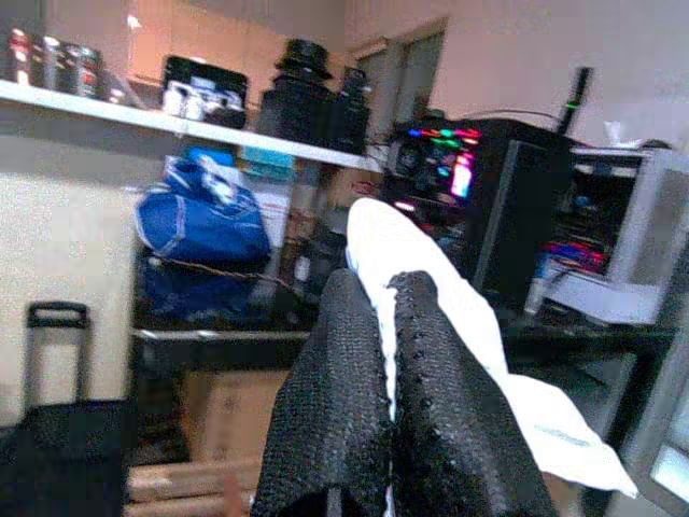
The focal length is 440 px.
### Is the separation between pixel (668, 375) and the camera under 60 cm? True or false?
false

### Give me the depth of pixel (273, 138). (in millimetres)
1126 mm

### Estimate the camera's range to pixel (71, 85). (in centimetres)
108.1 cm

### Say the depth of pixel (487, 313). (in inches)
4.0 in

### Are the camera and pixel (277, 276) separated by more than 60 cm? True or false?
true

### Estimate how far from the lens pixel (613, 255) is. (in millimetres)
1199 mm

